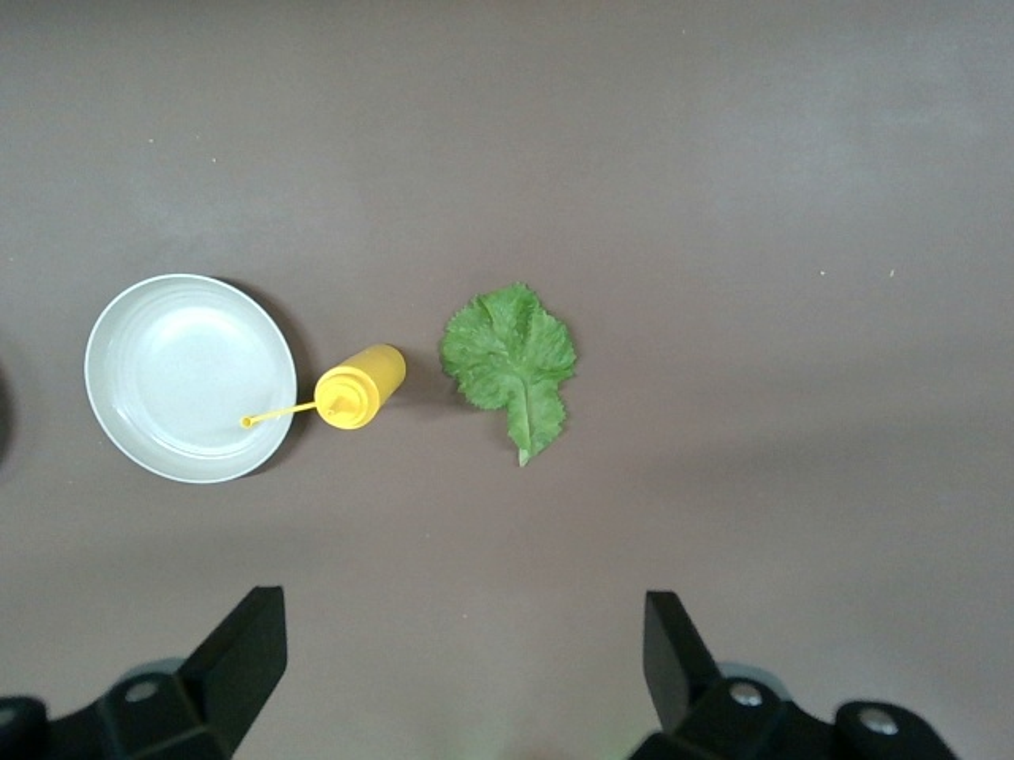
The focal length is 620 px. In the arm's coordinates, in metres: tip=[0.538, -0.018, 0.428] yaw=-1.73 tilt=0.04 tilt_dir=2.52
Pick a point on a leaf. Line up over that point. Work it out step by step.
Leaf: at (509, 355)
Where the gripper would land: (503, 379)
Gap right in the image ≈ 0.006 m
Gap up in the image ≈ 0.021 m
Image right, in the arm's axes = (cos(yaw), sin(yaw)) = (cos(-1.73), sin(-1.73)) = (-0.159, -0.987)
Image up, in the arm's axes = (-sin(yaw), cos(yaw)) = (0.987, -0.159)
Move = gap right × image right + gap up × image up = 0.006 × (-0.159, -0.987) + 0.021 × (0.987, -0.159) = (0.020, -0.009) m
Target = tip + move = (0.538, -0.018) + (0.020, -0.009) = (0.558, -0.027) m
Length of the move = √(0.020² + (-0.009)²) = 0.022 m
Lined up already (within 0.02 m)? 0.022 ≥ 0.02, so no
